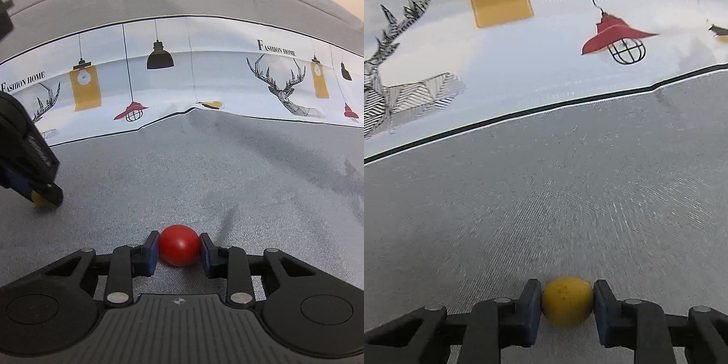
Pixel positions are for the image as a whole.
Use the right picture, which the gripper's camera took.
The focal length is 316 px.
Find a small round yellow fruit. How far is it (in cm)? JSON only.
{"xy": [566, 301], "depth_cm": 12.9}
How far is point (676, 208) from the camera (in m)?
0.195
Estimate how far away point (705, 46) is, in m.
0.254
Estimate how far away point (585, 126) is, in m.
0.224
